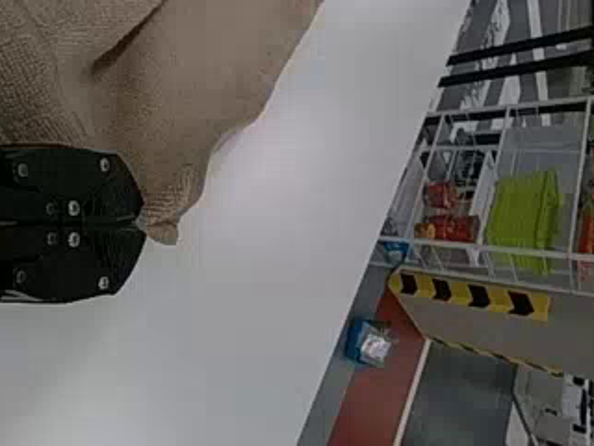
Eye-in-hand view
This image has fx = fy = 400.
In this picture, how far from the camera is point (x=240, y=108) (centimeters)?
Roughly 34.1 centimeters.
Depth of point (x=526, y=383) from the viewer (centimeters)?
Roughly 582.0 centimeters.
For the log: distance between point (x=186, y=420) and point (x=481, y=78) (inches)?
Roughly 97.8 inches.
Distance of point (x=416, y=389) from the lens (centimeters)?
Roughly 288.5 centimeters.
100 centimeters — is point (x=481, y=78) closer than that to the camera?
Nope.
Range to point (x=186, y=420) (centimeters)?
Roughly 32.6 centimeters.
